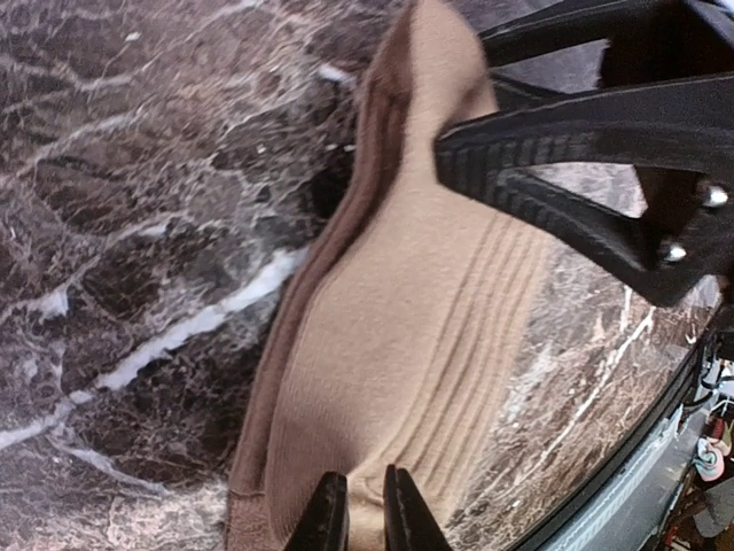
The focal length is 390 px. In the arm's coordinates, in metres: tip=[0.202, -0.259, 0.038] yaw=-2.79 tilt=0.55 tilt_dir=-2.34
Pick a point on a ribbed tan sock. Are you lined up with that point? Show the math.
Ribbed tan sock: at (408, 341)
Going straight down, the gripper lands at: (338, 453)
Gap right in the image ≈ 0.025 m
Gap up in the image ≈ 0.030 m
Image right, in the arm's axes = (cos(yaw), sin(yaw)) = (cos(-2.79), sin(-2.79)) = (-0.939, -0.344)
Image up, in the arm's axes = (-sin(yaw), cos(yaw)) = (0.344, -0.939)
Move = gap right · image right + gap up · image up = 0.025 · (-0.939, -0.344) + 0.030 · (0.344, -0.939) = (-0.013, -0.037) m
Target = tip + move = (0.202, -0.259) + (-0.013, -0.037) = (0.189, -0.296) m
Distance to move = √((-0.013)² + (-0.037)²) = 0.039 m
Lined up (within 0.02 m)? 0.039 ≥ 0.02, so no
